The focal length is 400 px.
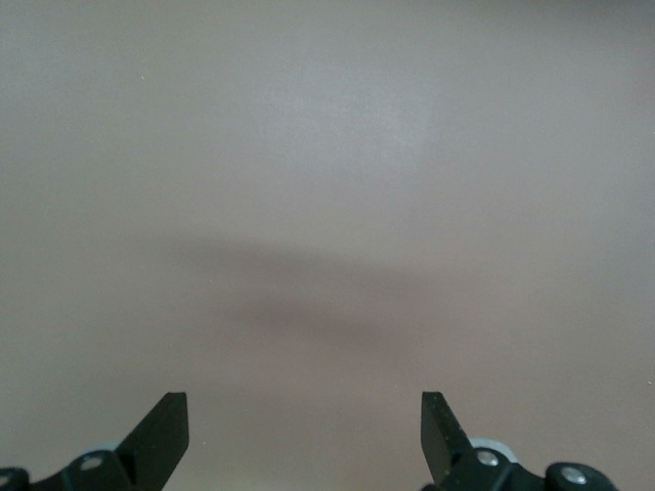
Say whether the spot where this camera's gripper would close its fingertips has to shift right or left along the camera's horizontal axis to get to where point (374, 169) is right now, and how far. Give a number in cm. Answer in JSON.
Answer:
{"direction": "right", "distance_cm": 6.9}

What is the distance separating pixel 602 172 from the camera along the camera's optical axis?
1.746 ft

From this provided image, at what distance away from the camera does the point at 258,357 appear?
58.4cm

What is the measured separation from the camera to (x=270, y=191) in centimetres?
54.1

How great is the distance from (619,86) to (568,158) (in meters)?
0.107

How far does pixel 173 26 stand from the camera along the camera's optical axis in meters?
0.502

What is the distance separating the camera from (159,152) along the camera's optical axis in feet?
1.745

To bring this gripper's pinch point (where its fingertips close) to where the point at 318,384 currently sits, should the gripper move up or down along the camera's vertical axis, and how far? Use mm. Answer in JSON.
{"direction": "down", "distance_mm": 138}

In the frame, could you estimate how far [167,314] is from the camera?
57.4 centimetres

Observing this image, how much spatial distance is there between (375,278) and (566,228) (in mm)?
274

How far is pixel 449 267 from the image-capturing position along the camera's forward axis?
0.558m

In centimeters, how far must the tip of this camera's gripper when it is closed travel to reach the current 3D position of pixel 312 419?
48.0

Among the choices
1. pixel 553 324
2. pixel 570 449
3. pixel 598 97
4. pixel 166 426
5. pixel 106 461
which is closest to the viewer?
pixel 106 461

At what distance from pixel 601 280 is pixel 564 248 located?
0.246 feet

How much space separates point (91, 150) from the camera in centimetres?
53.2

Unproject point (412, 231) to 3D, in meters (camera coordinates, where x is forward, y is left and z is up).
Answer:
(0.549, -0.114, 0.025)

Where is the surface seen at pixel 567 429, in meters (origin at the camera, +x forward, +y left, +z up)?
(0.604, -0.364, -0.275)

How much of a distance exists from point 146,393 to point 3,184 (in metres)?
0.356

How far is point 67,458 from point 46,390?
11.8 centimetres

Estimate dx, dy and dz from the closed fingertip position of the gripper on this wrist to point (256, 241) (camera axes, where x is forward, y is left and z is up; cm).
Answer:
(38.9, 9.3, 7.3)

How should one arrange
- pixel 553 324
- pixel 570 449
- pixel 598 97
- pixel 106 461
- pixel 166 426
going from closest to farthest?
pixel 106 461
pixel 166 426
pixel 598 97
pixel 553 324
pixel 570 449

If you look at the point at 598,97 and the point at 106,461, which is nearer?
the point at 106,461

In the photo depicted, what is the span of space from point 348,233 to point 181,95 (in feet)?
0.940

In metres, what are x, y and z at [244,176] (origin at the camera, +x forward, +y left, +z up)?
(0.537, 0.117, 0.100)

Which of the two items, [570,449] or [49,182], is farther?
[570,449]

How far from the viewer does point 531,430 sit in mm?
604

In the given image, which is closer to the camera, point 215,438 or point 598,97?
point 598,97
